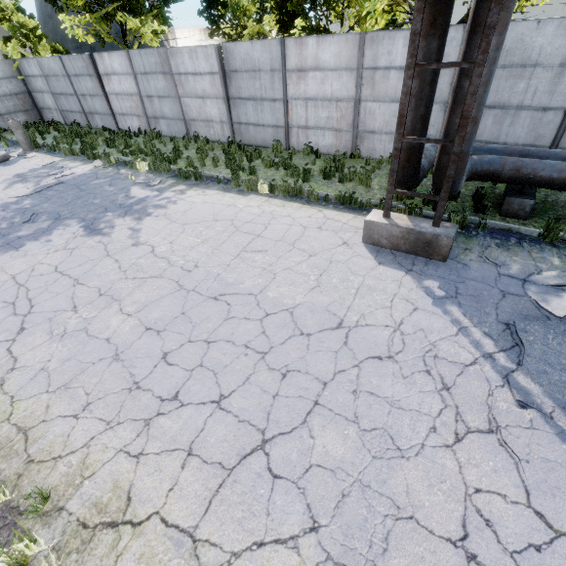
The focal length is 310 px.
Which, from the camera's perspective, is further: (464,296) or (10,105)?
(10,105)

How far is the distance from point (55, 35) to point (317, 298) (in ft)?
371

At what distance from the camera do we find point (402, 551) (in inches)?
113

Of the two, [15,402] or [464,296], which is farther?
[464,296]

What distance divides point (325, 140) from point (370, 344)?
9.77 meters

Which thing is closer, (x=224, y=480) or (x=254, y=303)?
(x=224, y=480)

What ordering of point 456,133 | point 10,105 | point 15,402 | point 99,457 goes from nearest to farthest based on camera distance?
1. point 99,457
2. point 15,402
3. point 456,133
4. point 10,105

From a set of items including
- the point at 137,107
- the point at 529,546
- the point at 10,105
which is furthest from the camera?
the point at 10,105

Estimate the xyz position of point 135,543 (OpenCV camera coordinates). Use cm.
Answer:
(-144, 254, 304)

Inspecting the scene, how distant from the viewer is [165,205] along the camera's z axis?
945 centimetres

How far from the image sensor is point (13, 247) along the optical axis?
313 inches

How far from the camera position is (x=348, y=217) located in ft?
26.7

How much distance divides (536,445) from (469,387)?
0.85 m

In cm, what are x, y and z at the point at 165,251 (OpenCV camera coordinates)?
(-277, -75, 734)

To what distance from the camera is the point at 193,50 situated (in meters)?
12.7

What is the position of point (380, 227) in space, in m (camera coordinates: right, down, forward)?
(2.07, -1.18, 6.66)

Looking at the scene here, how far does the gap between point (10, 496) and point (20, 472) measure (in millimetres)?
240

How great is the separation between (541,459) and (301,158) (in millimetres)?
11351

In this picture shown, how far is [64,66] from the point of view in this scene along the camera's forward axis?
17556 millimetres

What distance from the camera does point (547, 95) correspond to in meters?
8.19

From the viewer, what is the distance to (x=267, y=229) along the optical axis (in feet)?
25.8

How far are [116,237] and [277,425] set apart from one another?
6.60m

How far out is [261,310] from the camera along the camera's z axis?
5540 mm
